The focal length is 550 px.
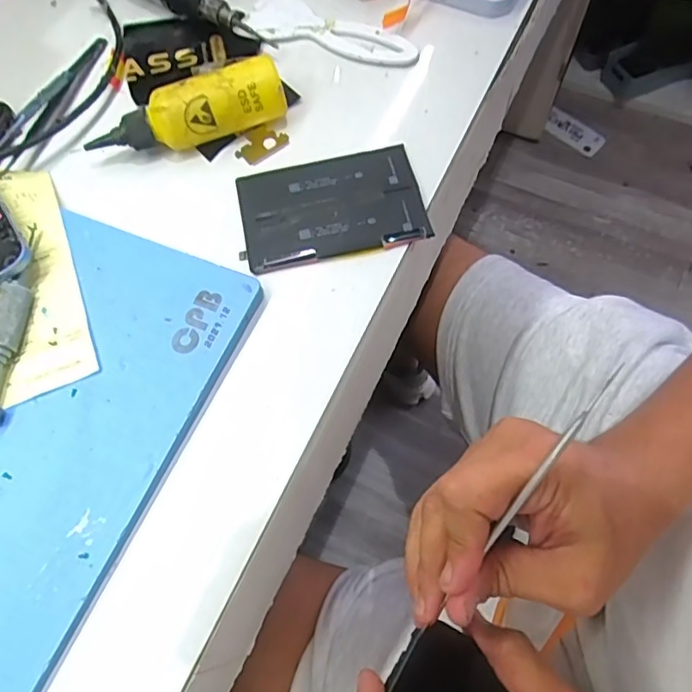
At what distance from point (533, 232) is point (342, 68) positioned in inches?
37.71

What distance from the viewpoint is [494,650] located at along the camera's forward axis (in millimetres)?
282

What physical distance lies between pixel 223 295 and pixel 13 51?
28.4cm

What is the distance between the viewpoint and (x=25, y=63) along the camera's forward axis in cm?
40.0

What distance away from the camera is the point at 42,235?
31.9cm

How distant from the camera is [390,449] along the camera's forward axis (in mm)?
1056

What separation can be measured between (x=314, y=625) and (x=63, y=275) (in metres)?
0.297

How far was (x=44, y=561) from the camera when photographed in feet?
0.819

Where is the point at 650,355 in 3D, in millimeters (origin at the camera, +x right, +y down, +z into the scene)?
(249, 7, 454)

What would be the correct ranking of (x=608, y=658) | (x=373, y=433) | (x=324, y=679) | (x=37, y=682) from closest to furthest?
(x=37, y=682)
(x=608, y=658)
(x=324, y=679)
(x=373, y=433)

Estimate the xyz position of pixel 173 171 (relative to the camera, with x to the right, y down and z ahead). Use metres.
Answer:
(-0.109, -0.111, 0.352)

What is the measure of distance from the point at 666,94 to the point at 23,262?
1.504 meters

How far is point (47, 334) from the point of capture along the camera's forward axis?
0.295 m

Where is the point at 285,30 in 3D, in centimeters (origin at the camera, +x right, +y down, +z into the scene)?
(-4.3, -22.2, 39.0)

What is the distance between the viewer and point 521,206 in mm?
1266

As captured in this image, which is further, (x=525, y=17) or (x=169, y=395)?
(x=525, y=17)

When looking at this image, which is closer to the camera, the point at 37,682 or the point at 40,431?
the point at 37,682

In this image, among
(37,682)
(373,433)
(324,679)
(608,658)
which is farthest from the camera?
(373,433)

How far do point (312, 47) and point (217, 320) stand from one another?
221mm

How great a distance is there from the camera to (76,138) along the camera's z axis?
0.374 metres

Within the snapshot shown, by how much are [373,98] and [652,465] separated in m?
0.280

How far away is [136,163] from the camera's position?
1.160 feet

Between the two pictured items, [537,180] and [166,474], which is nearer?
[166,474]
